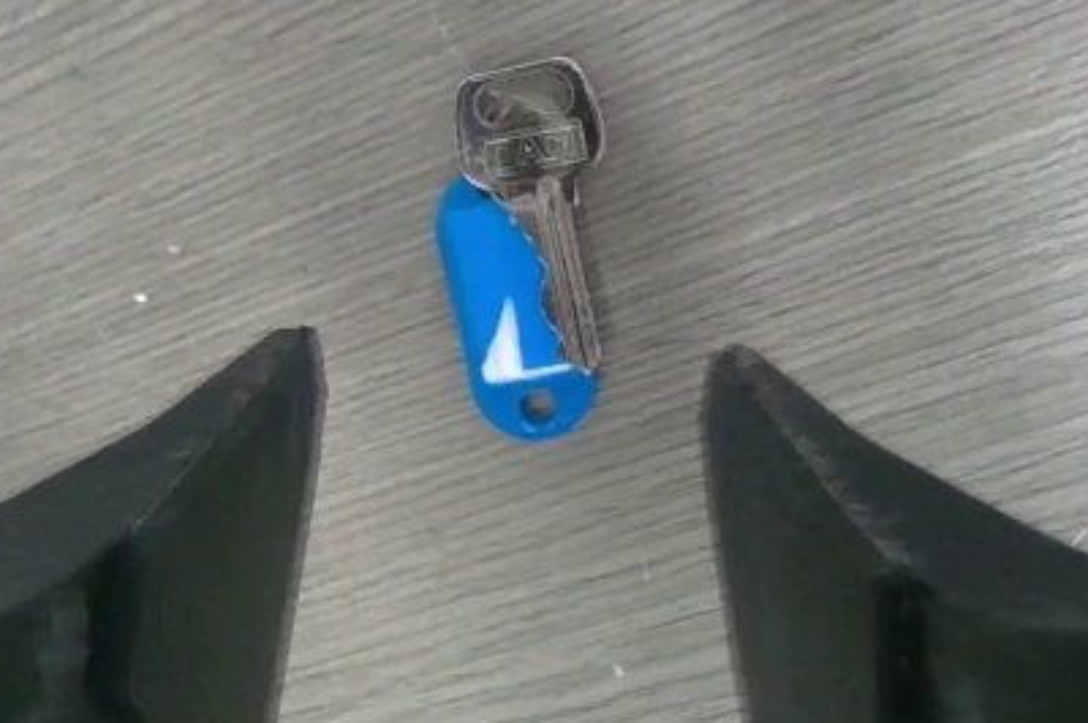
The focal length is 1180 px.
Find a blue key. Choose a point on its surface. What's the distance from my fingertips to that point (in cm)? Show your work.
Where the fingertips would meet: at (508, 372), depth ≈ 14.9 cm
Blue key: at (534, 390), depth ≈ 20.4 cm
Forward = object depth - fingertip depth = 20.4 - 14.9 = 5.5 cm
Right of the fingertips ≈ 0.3 cm
Down from the fingertips ≈ 1.0 cm
Distance = √(forward² + right² + down²) = √(5.5² + 0.3² + 1.0²) = 5.6 cm
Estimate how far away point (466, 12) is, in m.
0.20
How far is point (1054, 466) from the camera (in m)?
0.19
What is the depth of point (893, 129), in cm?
19.0
